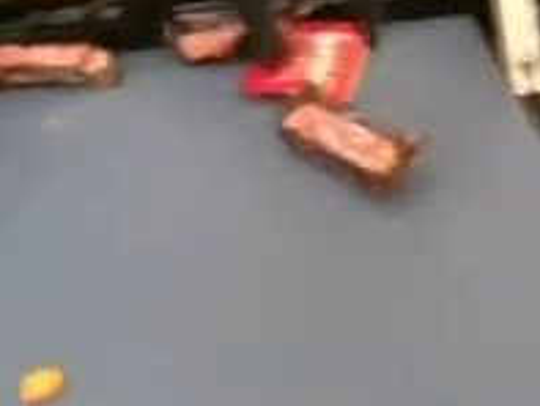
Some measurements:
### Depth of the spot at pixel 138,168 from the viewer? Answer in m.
0.52 m

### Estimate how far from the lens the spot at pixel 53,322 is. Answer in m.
0.43 m

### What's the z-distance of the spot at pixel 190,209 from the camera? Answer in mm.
489 mm

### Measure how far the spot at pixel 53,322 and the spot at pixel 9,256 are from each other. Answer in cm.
6 cm

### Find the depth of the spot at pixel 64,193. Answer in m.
0.51 m

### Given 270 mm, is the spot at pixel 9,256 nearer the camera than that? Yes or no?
No

